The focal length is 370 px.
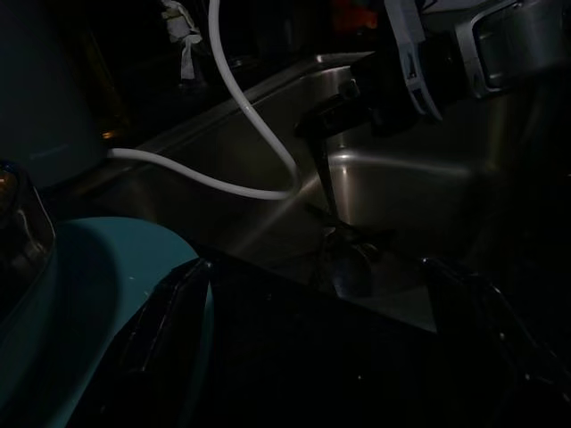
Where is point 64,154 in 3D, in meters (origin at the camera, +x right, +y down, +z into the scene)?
(-0.203, -0.051, 0.329)

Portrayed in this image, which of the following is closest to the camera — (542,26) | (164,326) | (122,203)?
(164,326)

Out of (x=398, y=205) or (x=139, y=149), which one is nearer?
(x=139, y=149)

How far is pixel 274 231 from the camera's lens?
524mm

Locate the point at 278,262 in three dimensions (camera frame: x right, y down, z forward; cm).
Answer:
(-1.1, 6.8, 47.2)

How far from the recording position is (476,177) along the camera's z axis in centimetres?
54.9

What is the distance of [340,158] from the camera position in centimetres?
64.0

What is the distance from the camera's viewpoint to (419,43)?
218 millimetres

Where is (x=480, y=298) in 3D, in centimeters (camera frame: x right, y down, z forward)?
(4.3, 2.0, 8.0)

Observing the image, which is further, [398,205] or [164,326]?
[398,205]

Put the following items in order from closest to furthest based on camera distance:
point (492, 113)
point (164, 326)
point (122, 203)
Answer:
1. point (164, 326)
2. point (122, 203)
3. point (492, 113)

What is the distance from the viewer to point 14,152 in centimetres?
29.8

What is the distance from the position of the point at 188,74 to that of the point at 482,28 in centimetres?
38.7

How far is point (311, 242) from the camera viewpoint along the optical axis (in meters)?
0.501

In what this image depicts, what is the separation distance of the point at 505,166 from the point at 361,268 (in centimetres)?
27.0

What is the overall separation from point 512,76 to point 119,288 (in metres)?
0.231

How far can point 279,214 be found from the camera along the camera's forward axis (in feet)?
1.823

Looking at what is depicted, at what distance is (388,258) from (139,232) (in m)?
0.346

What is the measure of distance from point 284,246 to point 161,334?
16.78 inches

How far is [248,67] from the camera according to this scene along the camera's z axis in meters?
0.559

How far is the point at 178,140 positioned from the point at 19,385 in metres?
0.347

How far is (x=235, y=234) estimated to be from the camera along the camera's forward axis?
508 millimetres
